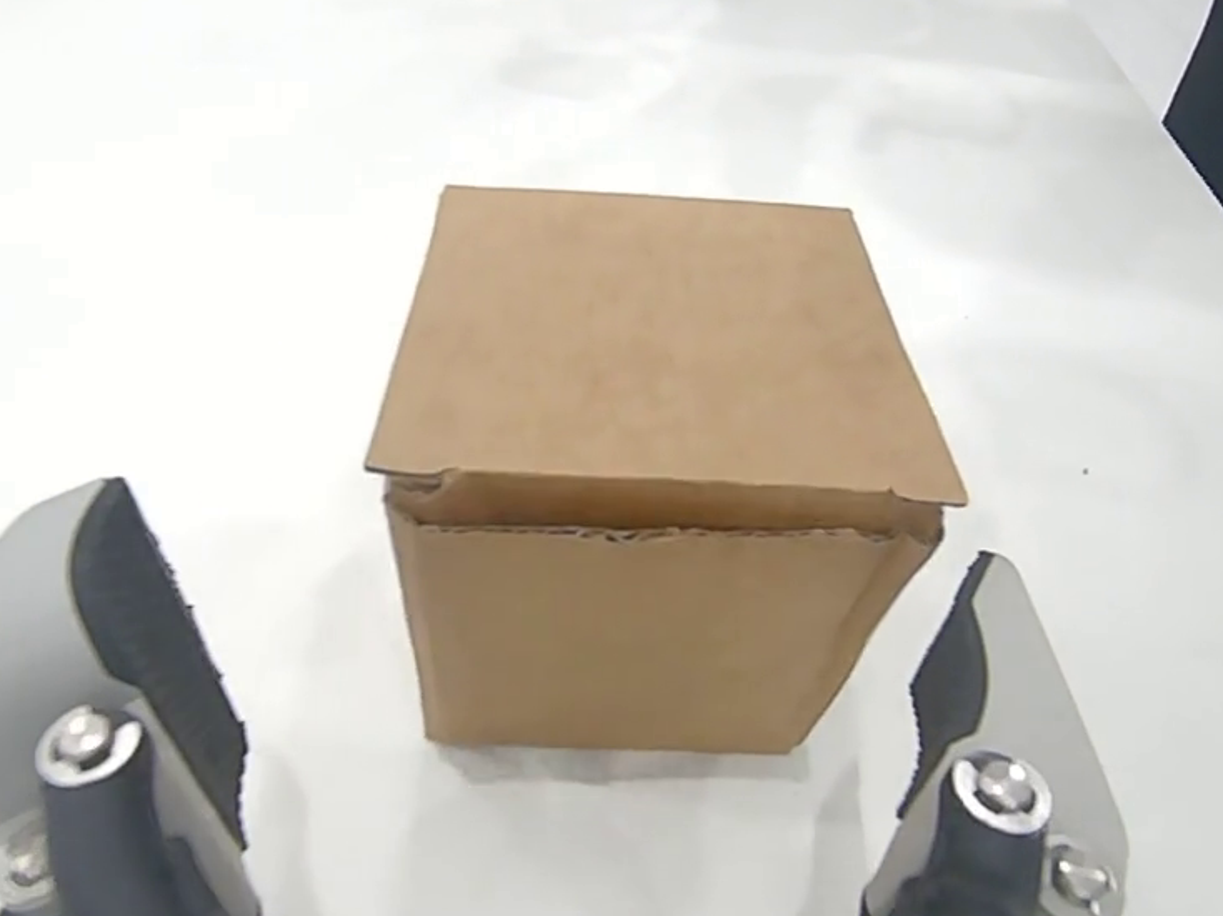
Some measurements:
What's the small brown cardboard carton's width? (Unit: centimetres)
8.0 cm

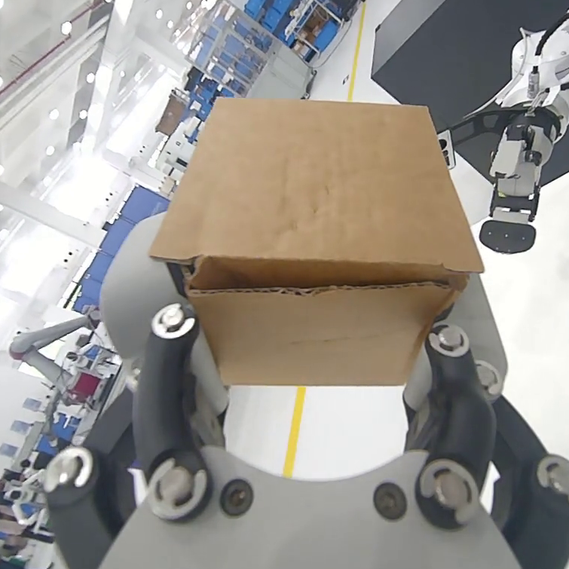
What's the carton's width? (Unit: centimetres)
8.7 cm

